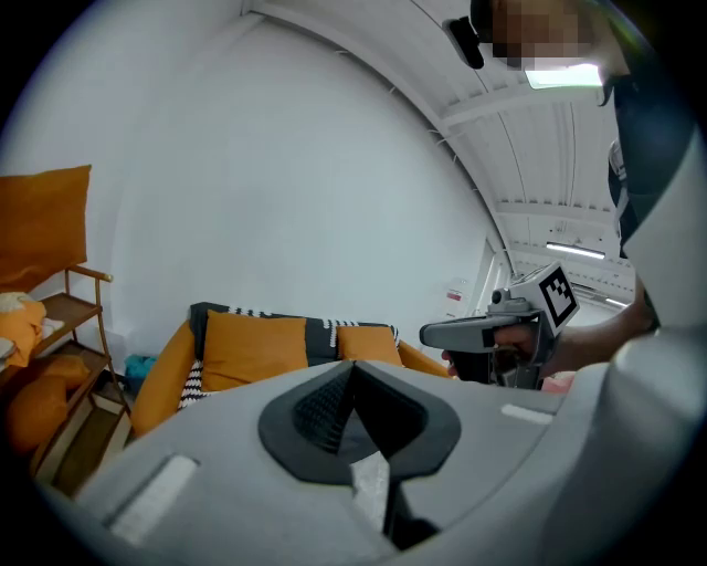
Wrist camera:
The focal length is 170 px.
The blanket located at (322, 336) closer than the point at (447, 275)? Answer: yep
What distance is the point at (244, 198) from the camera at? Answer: about 2.5 feet
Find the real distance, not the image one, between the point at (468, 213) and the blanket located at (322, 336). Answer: about 8.8 feet
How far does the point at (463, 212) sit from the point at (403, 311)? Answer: about 5.7 feet
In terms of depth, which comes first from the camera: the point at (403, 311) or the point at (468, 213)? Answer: the point at (403, 311)
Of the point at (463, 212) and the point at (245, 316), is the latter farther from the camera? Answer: nope
